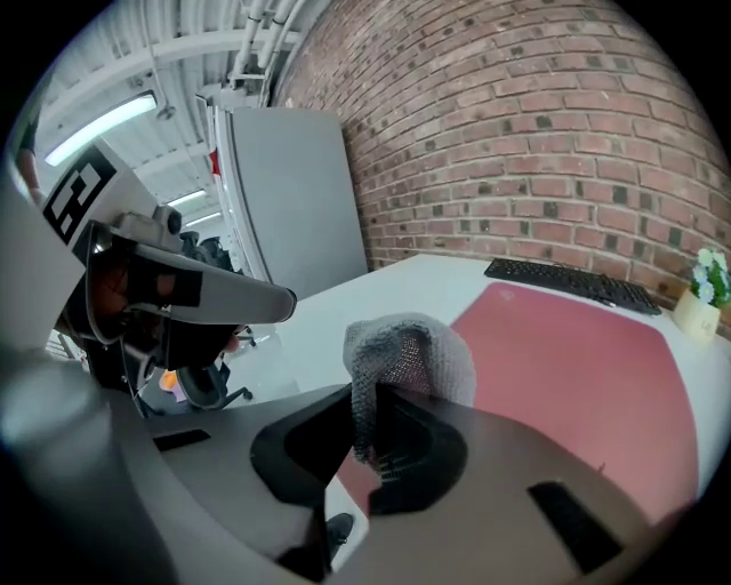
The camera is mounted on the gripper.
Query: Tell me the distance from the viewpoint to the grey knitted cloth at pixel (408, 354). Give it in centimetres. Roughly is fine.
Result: Roughly 9 centimetres from the viewpoint.
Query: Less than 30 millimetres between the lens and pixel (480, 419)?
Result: no
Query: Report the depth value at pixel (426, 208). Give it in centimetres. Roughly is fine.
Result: About 59 centimetres from the camera.
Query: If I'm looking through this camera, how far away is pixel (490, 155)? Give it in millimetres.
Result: Looks like 343 millimetres.
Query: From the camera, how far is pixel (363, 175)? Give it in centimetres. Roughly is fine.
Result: That's 76 centimetres.
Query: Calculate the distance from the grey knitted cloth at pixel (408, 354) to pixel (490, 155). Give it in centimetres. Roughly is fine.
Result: My estimate is 60 centimetres.
